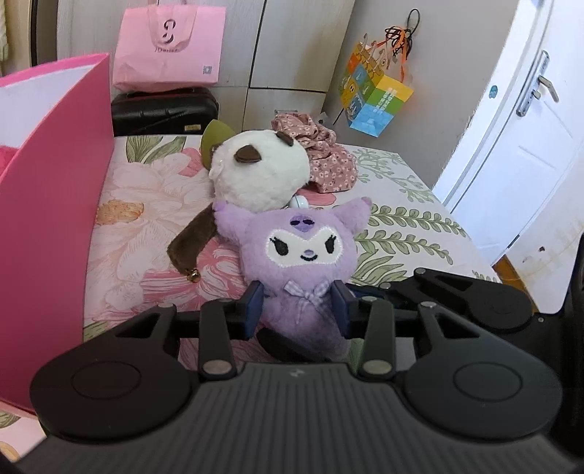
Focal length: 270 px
the depth at the spot at pixel (159, 232) (cm)? No need to be exact.
19cm

Which is farther from the spot the photo was taken from, the spot at pixel (148, 409) or the spot at pixel (240, 21)?
the spot at pixel (240, 21)

What is the distance between the camera and the spot at pixel (282, 145) (cm)? No need to be exact.
20cm

whats closer to the camera the spot at pixel (211, 288) or the spot at pixel (468, 97)
the spot at pixel (211, 288)

What distance separates the spot at pixel (448, 156) from the camera (cm)? No need to be exact.
59cm

Not the pixel distance, the real one: how far is the spot at pixel (468, 97) from the spot at pixel (148, 409) (cm)? No need to be exact.
73cm

what's the real distance the spot at pixel (211, 288) to the spot at pixel (448, 156)
Give it in cm. No need to be exact.
64cm

